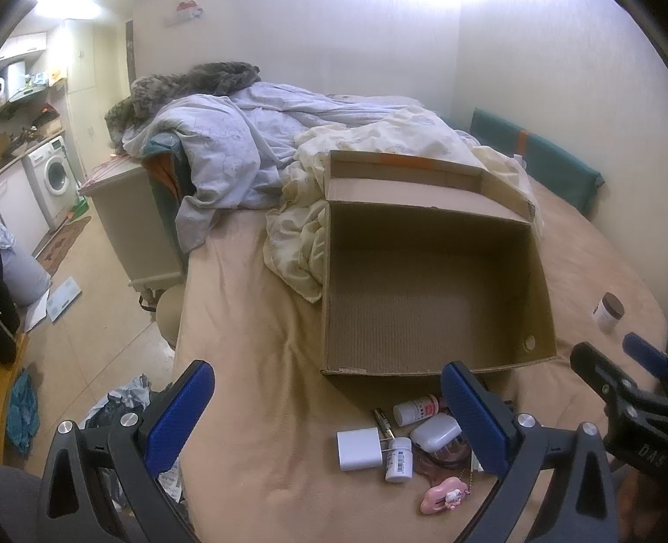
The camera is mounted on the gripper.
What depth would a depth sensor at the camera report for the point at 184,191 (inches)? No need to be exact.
17 inches

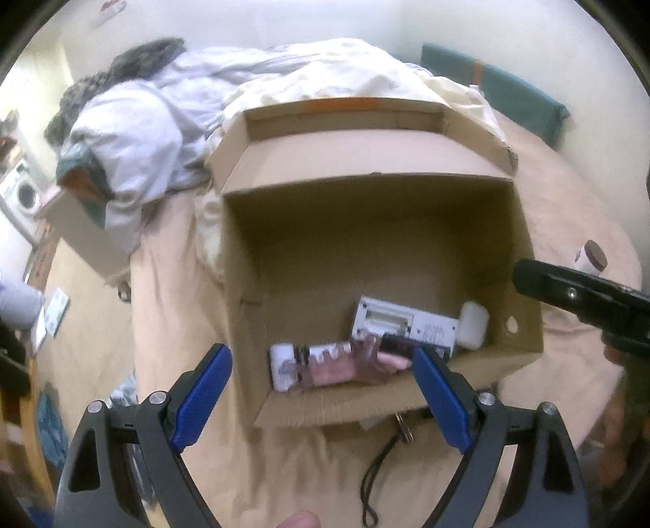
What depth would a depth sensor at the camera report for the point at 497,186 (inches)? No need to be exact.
8 inches

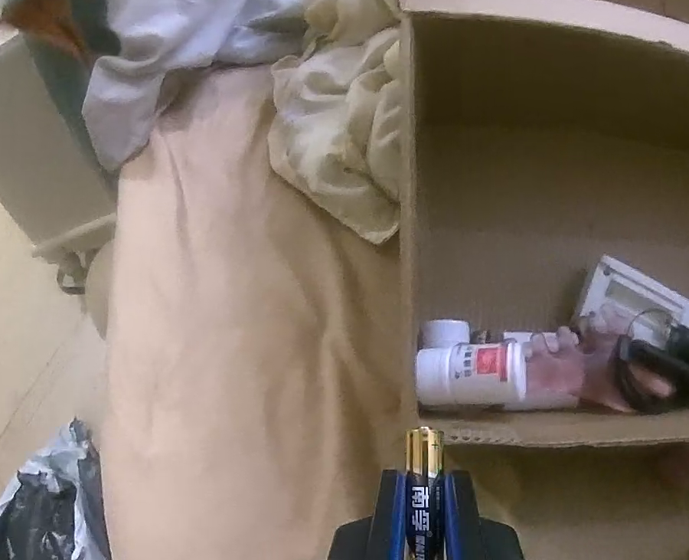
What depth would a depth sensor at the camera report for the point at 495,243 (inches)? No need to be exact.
10 inches

